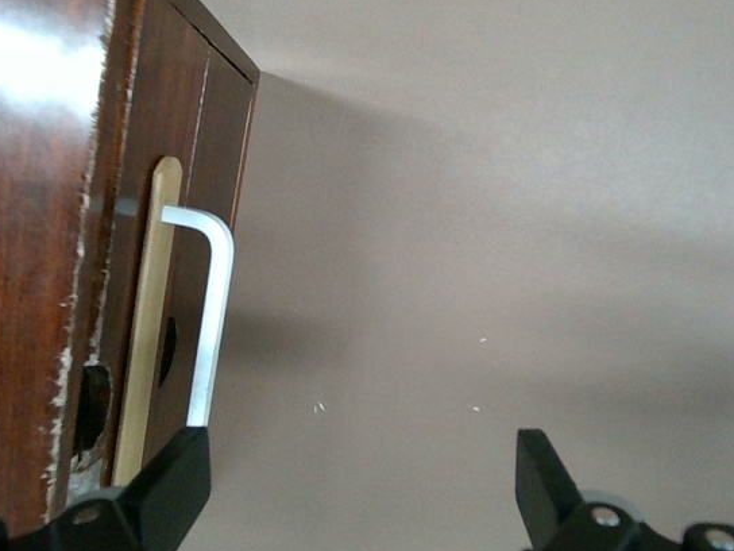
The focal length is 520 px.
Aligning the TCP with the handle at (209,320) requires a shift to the left.
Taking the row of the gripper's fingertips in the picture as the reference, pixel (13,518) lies below it.
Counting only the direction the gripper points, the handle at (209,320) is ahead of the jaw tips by 3.0 inches.
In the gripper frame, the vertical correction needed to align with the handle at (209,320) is 1.1 inches up.
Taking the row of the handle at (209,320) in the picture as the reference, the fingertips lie below it.
